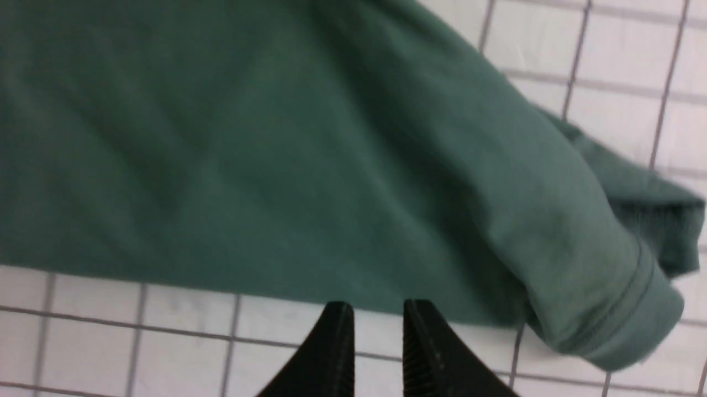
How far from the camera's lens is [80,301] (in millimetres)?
245

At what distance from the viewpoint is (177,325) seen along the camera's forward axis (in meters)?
0.24

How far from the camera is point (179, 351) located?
245 millimetres

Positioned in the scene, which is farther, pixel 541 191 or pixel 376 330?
pixel 376 330

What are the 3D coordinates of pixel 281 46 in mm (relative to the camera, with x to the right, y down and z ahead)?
(-38, -75, 232)

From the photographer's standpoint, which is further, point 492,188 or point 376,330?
point 376,330

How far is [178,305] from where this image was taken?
0.24 metres

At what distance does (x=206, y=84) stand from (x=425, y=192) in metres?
0.11

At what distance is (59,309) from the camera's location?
245mm

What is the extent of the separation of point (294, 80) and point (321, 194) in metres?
0.06

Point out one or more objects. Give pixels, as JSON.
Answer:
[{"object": "sleeve cuff", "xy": [624, 309]}]

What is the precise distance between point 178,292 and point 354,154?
108 millimetres

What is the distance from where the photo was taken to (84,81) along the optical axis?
0.24m

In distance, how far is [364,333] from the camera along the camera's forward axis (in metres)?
0.26

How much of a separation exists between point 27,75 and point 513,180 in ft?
0.75

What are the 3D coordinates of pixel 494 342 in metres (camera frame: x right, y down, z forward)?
(0.067, 0.069, 0.257)

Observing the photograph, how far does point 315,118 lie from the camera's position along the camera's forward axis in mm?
234
